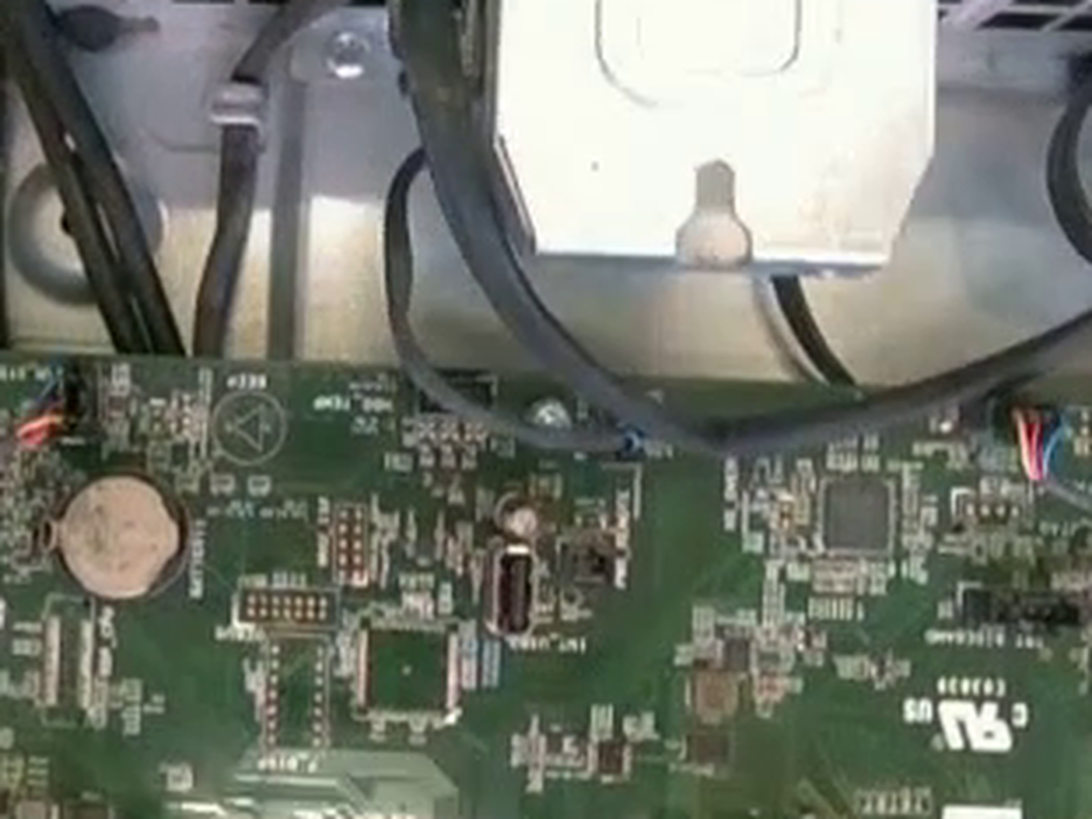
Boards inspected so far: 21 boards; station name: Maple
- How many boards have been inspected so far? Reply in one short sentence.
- So far, 21 boards have been inspected.
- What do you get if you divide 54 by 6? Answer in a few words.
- It is nine
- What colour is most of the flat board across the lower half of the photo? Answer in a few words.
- Mostly green
- Would a 1 centimetre slot accommodate the round coin battery at pixel [117, 537] widthwise? Write 1 for yes and 0 for no.
- 0
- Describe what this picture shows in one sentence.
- A green circuit board with chips, connectors and a round coin battery sits below a metal panel, with black cables running across and a white metal bracket at the top.
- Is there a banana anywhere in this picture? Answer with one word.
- No
